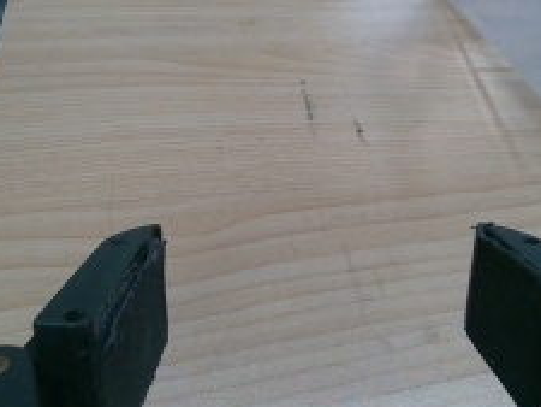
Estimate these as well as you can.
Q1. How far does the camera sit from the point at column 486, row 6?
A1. That's 288 mm.

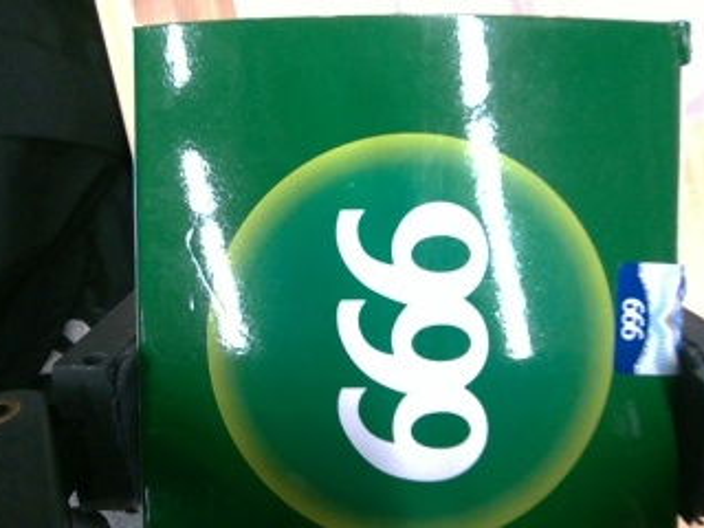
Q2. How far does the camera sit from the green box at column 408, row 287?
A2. That's 65 mm.

